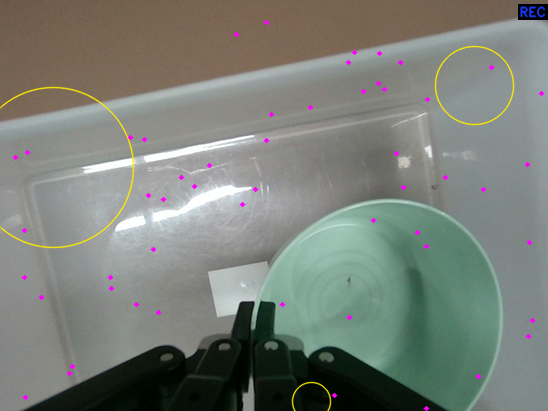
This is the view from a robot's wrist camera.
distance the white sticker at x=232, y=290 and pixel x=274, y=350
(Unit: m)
0.134 meters
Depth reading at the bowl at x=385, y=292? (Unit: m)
0.191 meters
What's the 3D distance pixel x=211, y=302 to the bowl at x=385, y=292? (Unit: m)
0.127 meters
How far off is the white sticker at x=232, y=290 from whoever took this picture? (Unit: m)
0.246 meters
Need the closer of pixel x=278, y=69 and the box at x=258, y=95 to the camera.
pixel x=278, y=69
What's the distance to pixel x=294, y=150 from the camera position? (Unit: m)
0.236 meters
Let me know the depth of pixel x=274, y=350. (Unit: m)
0.116 meters
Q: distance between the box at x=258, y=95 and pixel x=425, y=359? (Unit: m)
0.162 meters
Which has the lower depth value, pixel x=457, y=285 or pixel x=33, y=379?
pixel x=457, y=285
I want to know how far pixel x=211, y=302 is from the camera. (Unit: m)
0.247 meters
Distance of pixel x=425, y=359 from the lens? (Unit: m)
0.176 meters
